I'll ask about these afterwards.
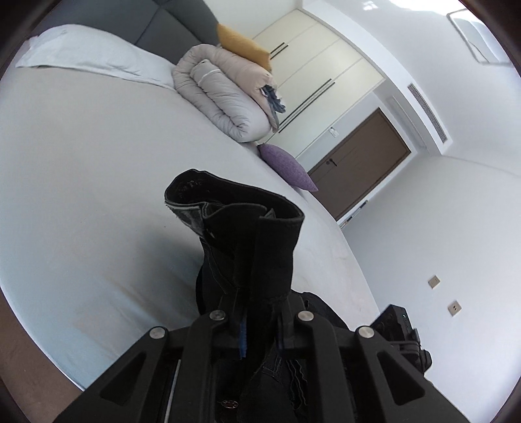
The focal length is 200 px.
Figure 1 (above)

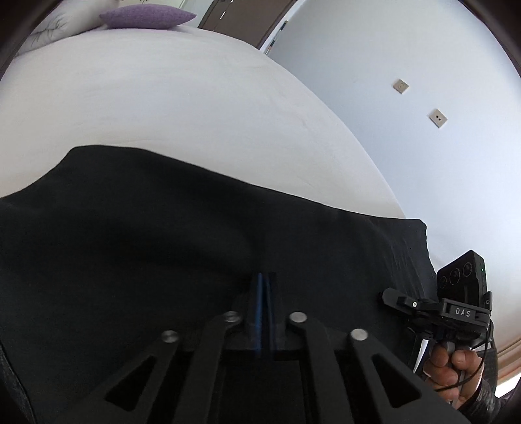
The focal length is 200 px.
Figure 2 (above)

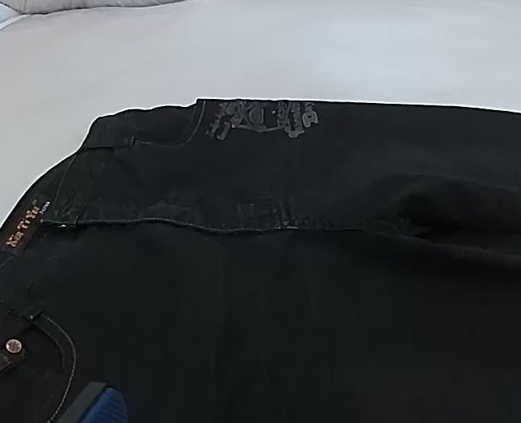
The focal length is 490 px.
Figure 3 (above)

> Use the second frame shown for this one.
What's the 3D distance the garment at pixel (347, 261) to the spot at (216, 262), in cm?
The distance from the garment at pixel (347, 261) to the spot at (216, 262) is 11.4 centimetres.
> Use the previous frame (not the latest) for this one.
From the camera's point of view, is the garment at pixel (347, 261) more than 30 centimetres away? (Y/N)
N
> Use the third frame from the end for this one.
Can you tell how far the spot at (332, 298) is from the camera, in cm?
The spot at (332, 298) appears at a camera distance of 49.4 centimetres.
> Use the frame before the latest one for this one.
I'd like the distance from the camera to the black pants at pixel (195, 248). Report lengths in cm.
From the lens, the black pants at pixel (195, 248) are about 11.9 centimetres away.
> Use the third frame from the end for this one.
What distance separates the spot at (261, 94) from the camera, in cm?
The depth of the spot at (261, 94) is 101.2 centimetres.
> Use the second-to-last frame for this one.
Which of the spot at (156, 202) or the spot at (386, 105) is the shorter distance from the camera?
Depth-wise, of the spot at (156, 202) and the spot at (386, 105), the nearer is the spot at (156, 202).
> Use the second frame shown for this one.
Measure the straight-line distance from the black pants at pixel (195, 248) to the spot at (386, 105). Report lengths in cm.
The black pants at pixel (195, 248) and the spot at (386, 105) are 160.9 centimetres apart.
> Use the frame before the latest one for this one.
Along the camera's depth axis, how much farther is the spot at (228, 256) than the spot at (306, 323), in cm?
The spot at (228, 256) is more remote from the camera than the spot at (306, 323) by 5.2 centimetres.
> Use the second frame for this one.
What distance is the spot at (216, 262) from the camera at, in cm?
The spot at (216, 262) is at a depth of 12.1 centimetres.
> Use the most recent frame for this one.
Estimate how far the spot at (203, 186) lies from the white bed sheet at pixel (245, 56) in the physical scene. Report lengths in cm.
The distance from the white bed sheet at pixel (245, 56) to the spot at (203, 186) is 37.0 centimetres.
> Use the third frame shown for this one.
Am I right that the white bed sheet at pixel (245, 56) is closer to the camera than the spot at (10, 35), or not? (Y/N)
Y
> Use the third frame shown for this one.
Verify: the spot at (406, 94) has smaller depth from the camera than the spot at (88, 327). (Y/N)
N
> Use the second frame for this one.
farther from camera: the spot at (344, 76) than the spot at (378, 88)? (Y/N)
Y
